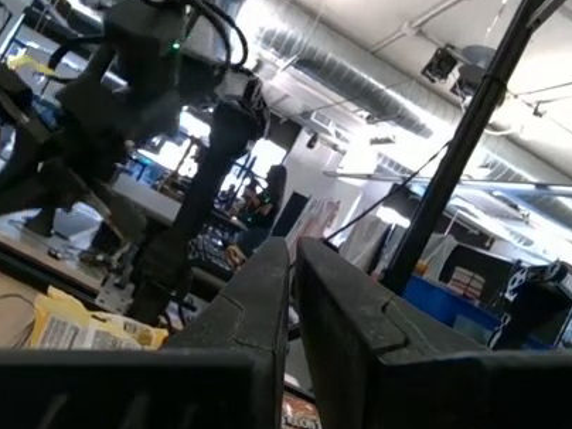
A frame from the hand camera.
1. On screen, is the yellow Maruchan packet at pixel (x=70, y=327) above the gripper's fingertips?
No.
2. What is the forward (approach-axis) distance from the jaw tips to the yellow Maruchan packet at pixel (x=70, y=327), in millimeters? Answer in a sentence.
The fingertips would draw even with the yellow Maruchan packet at pixel (x=70, y=327) after a forward move of 214 mm.
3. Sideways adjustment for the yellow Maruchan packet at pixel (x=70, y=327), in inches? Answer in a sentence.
The left/right gap between the gripper fingers and the yellow Maruchan packet at pixel (x=70, y=327) measures 6.3 in left.
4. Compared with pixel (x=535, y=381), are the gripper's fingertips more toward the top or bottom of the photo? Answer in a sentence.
The gripper's fingertips are closer to the top edge than pixel (x=535, y=381).
